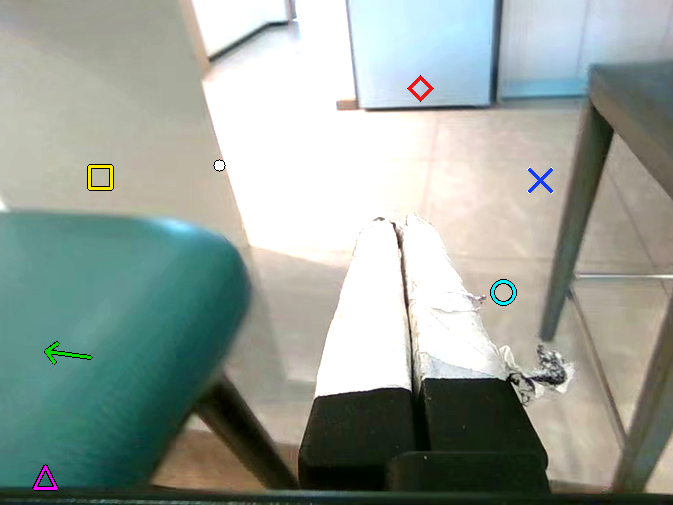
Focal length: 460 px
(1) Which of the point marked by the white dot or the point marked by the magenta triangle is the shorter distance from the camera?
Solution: The point marked by the magenta triangle.
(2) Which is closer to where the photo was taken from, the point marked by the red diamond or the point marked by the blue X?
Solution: The point marked by the blue X.
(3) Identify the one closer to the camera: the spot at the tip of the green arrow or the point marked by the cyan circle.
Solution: The spot at the tip of the green arrow.
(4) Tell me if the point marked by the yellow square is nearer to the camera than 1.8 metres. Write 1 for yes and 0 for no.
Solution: 1
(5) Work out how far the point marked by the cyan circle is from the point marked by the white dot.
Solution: Approx. 0.782 metres.
